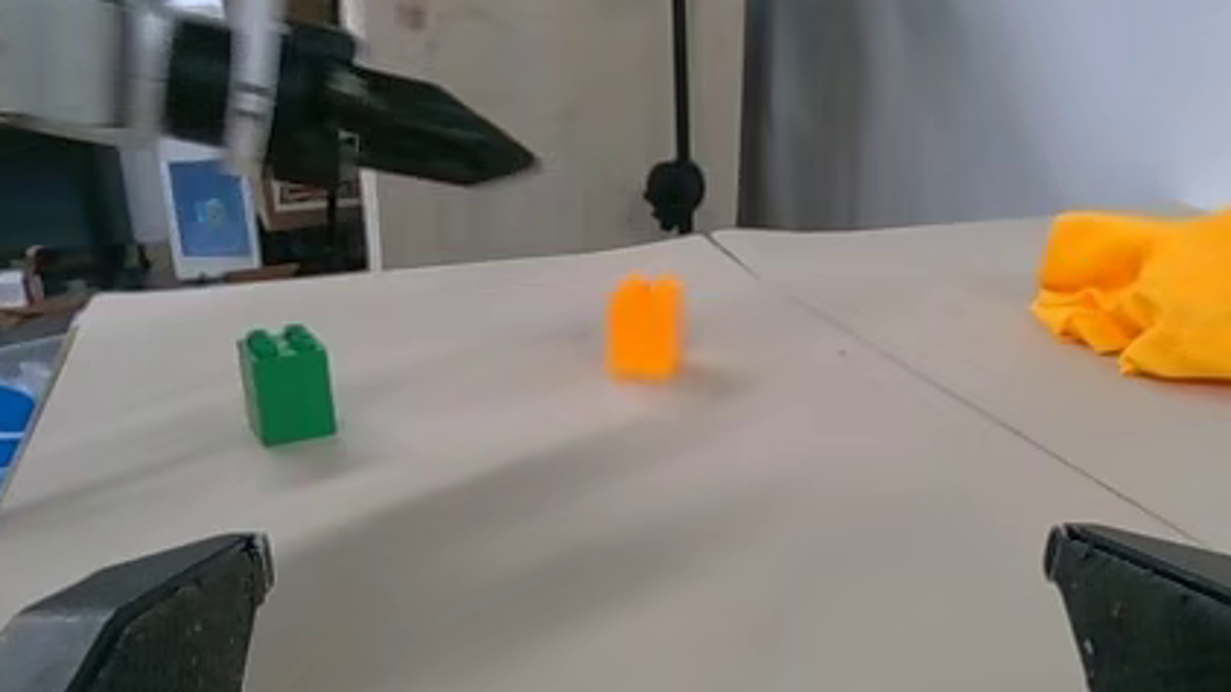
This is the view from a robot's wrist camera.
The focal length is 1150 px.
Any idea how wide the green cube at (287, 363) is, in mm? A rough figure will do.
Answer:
35 mm
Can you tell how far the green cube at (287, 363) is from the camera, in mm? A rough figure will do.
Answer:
479 mm
